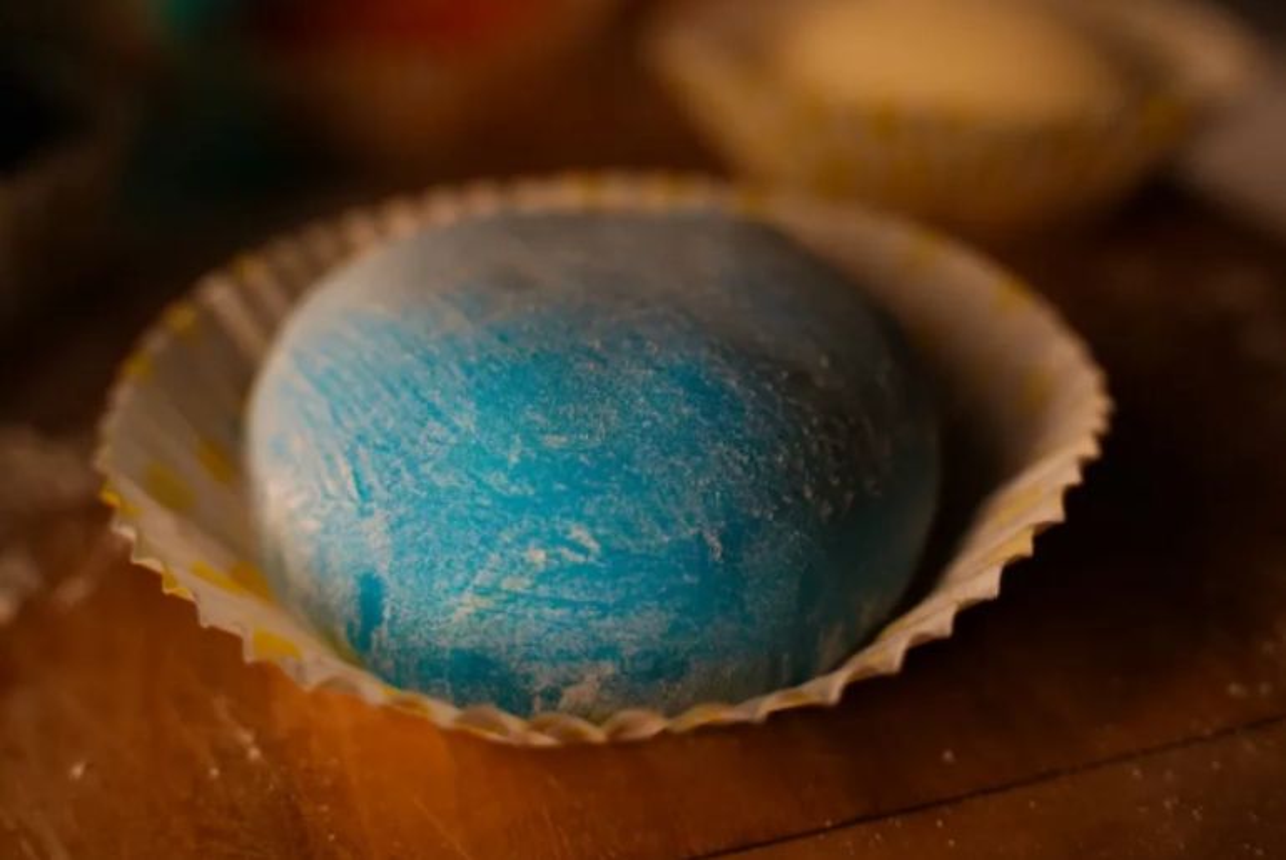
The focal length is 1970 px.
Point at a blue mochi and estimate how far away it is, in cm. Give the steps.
Pixel: (593, 463)
Opposite edges: (248, 458), (934, 468)
Apparent size = √((934 − 248)² + (468 − 458)²) = 686 px
True size ≈ 4.8 cm
Distance = focal length × true size ÷ apparent size = 1970 × 4.8 ÷ 686 = 13.8 cm
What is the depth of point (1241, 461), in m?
0.17
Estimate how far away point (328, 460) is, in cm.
13.8
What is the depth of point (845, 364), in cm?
14.3
